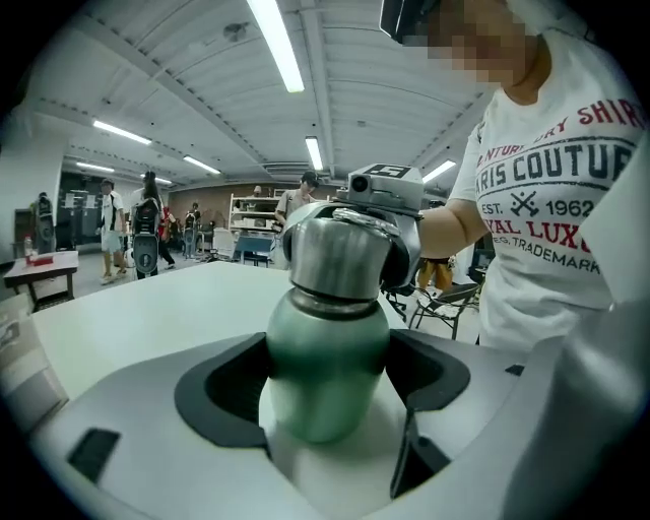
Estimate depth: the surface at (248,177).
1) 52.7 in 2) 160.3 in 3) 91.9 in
2) 160.3 in
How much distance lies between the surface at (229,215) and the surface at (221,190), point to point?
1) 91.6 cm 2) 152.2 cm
1) 91.6 cm
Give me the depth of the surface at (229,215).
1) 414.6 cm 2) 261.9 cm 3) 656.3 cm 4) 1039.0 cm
1) 414.6 cm
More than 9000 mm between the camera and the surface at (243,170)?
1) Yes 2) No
2) No
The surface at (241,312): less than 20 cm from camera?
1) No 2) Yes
1) No
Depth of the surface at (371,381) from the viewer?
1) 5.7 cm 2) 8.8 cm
2) 8.8 cm
